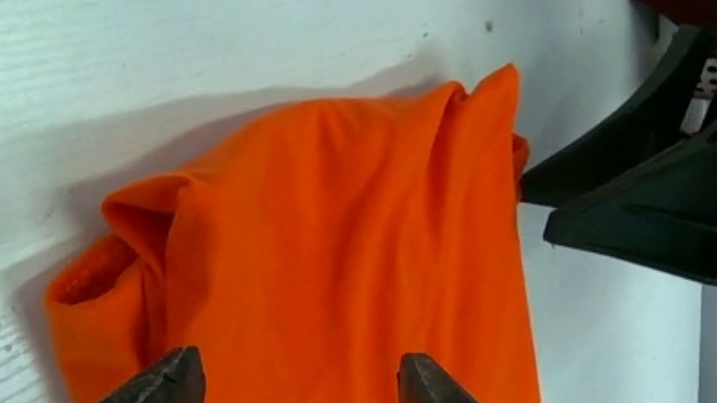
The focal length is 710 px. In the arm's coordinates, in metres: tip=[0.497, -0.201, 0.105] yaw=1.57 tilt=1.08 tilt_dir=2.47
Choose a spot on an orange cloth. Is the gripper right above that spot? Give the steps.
Orange cloth: pixel (339, 240)
Spot straight below the gripper: (122, 330)
Offset right in the image ≈ 0.084 m
Offset up in the image ≈ 0.021 m
Image right, in the arm's axes = (cos(yaw), sin(yaw)) = (cos(1.57), sin(1.57)) = (0.001, 1.000)
Image up, in the arm's axes = (-sin(yaw), cos(yaw)) = (-1.000, 0.001)
Move = offset right * image right + offset up * image up = 0.084 * (0.001, 1.000) + 0.021 * (-1.000, 0.001) = (-0.021, 0.084) m
Goal = tip + move = (0.497, -0.201) + (-0.021, 0.084) = (0.476, -0.117) m
Distance to move = sqrt((-0.021)^2 + 0.084^2) = 0.087 m
Lined up (within 0.02 m)? 0.087 >= 0.02, so no
